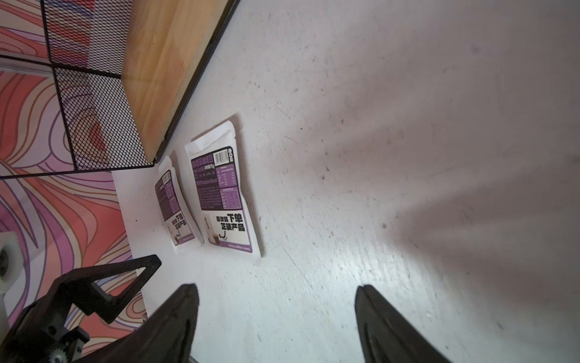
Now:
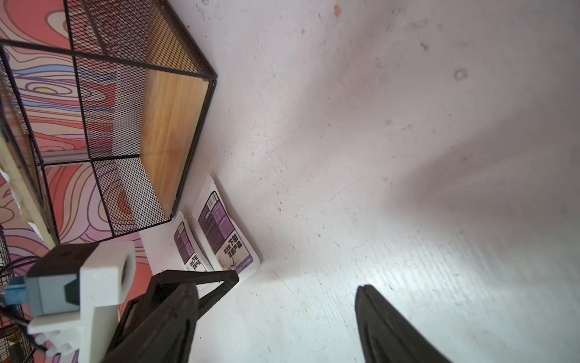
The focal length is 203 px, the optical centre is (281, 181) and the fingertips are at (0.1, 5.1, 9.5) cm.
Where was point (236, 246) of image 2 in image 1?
[237, 226]
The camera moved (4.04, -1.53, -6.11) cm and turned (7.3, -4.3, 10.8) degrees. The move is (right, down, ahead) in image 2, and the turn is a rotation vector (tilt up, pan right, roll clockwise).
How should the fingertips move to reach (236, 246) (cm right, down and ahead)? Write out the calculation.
Match in image 1: (237, 226)
Lens distortion: small
Corrected for the turn = (237, 226) rotated by (-7.3, 4.3, -10.8) degrees = (263, 260)
Parallax in x = 263 − 236 = 27 px
Pixels from centre = 263 − 281 = -18 px
Depth = (focal length × move right − pixels from centre × move ahead) / parallax = (203 × 4.04 − (-18) × (-6.11)) / 27 = (820.12 − 109.98) / 27 = 710.14 / 27 = 26.3 cm
Right of the camera ≈ -5.7 cm
Down from the camera ≈ 7.8 cm
Offset = (right, down, depth) − fingertips = (-5.7, 7.8, 26.3) − (0.1, 5.1, 9.5) = (-5.8, 2.7, 16.8) cm
Between the fingers? no
